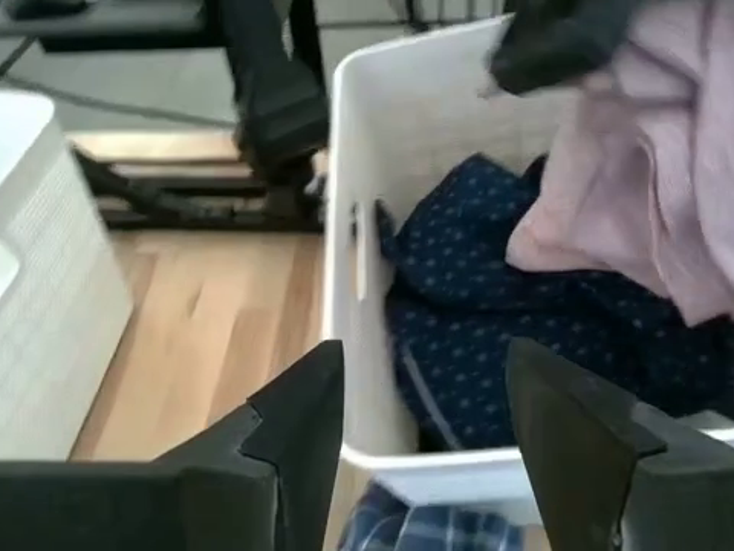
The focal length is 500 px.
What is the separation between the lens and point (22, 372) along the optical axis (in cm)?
34.3

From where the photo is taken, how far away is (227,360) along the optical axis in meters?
0.458

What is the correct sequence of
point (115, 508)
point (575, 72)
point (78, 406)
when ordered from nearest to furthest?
point (115, 508) < point (575, 72) < point (78, 406)

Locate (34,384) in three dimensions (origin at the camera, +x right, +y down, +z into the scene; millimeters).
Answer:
(-239, 79, 356)

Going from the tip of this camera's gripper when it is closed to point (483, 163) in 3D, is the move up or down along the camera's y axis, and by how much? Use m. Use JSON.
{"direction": "up", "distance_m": 0.101}

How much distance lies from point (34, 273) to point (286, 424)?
37.0 centimetres

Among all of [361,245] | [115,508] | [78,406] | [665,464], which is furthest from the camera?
[78,406]

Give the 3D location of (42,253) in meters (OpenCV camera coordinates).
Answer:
(-0.238, -0.016, 0.364)

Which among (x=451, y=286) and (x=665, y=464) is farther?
(x=451, y=286)

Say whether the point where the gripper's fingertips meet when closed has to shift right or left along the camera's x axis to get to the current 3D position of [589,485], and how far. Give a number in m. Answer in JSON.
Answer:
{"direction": "right", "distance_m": 0.019}

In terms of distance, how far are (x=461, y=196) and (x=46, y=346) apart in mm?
325

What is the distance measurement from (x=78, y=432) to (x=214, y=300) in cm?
16.3

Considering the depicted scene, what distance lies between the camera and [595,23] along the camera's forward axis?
15.6 cm

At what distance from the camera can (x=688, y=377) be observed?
278 mm

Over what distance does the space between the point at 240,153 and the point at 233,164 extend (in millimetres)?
140

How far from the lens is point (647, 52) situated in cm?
20.7

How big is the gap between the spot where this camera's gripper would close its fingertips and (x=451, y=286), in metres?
0.220

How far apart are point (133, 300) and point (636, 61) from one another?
18.79 inches

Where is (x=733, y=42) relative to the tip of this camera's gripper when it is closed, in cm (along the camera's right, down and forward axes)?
(13.3, -11.2, 8.4)

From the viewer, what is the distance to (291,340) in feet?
1.533

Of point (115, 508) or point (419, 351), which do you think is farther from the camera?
point (419, 351)

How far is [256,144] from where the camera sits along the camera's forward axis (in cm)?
44.6

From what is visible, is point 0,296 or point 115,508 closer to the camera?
point 115,508

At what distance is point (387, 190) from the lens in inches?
16.03

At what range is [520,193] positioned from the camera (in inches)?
13.40

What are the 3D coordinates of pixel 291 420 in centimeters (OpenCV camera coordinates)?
(-1.1, 2.0, 6.9)
